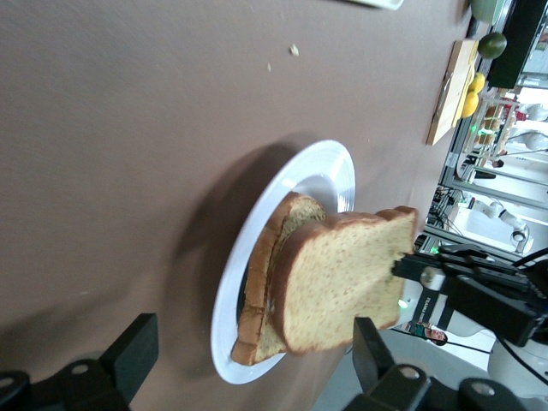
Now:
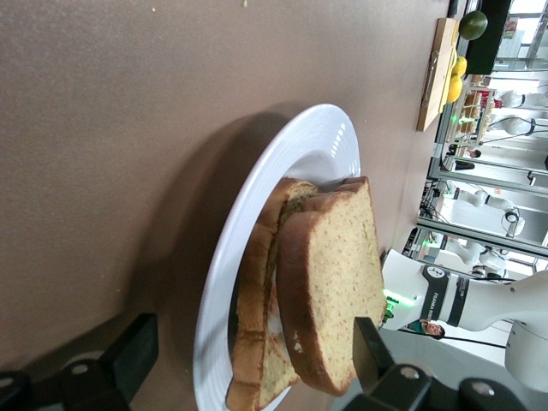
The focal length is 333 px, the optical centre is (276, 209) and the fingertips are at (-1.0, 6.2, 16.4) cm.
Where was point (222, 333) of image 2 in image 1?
[233, 304]
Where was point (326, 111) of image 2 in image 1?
[327, 145]
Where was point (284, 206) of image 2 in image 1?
[287, 215]
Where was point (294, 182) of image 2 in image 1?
[297, 196]
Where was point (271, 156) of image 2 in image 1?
[279, 181]
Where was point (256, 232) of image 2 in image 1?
[264, 233]
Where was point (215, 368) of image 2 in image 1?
[226, 329]
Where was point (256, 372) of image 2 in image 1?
[255, 336]
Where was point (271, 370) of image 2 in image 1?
[266, 337]
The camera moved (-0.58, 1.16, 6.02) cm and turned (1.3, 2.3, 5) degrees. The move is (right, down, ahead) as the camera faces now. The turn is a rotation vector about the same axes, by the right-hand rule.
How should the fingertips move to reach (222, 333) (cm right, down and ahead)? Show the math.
Same point in image 1: (233, 304)
Lens distortion: small
Corrected for the turn = (233, 304) rotated by (-1.3, -2.3, -5) degrees = (228, 317)
Parallax in y = 317 - 333 = -16 px
Pixels from centre = 317 - 209 = 108 px
Depth = (focal length * move down - pixels from centre * move ahead) / parallax = (333 * 1.16 - 108 * 6.02) / (-16) = (386.28 - 650.16) / (-16) = -263.88 / (-16) = 16.5 cm
Right of the camera = (x - centre x) * depth / focal length = (222 - 276) * 16.5 / 333 = -2.7 cm
Down from the camera = (y - centre y) * depth / focal length = (333 - 209) * 16.5 / 333 = 6.1 cm
Offset = (right, down, depth) - fingertips = (-2.7, 6.1, 16.5) - (-1.0, 6.2, 16.4) = (-1.7, -0.1, 0.1) cm
Would closing now pinch that exact spot? yes
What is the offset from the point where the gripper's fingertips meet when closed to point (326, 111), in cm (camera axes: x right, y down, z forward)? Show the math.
Same point in image 1: (327, 145)
Lens distortion: small
Corrected for the turn = (327, 145) rotated by (-1.3, -2.3, -5) degrees = (308, 150)
Parallax in y = 150 - 111 = 39 px
Pixels from centre = 150 - 209 = -59 px
Depth = (focal length * move down - pixels from centre * move ahead) / parallax = (333 * 1.16 - (-59) * 6.02) / 39 = (386.28 - (-355.18)) / 39 = 741.46 / 39 = 19.0 cm
Right of the camera = (x - centre x) * depth / focal length = (326 - 276) * 19.0 / 333 = 2.9 cm
Down from the camera = (y - centre y) * depth / focal length = (111 - 209) * 19.0 / 333 = -5.6 cm
Offset = (right, down, depth) - fingertips = (2.9, -5.6, 19.0) - (-1.0, 6.2, 16.4) = (3.9, -11.8, 2.6) cm
Would closing now pinch that exact spot? no
